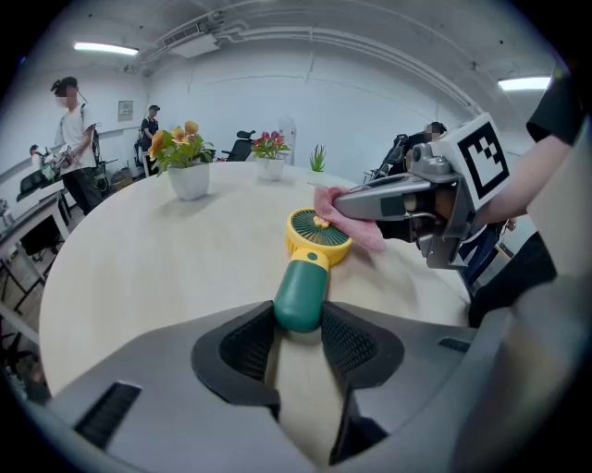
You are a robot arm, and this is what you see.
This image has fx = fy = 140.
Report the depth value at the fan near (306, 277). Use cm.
~10.8 centimeters

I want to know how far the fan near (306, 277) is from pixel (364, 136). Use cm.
~300.9 centimeters

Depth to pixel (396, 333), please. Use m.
~0.049 meters

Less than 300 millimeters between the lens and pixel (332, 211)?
yes

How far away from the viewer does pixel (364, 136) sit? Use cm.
~212.6 centimeters

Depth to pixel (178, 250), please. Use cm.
~14.4 centimeters

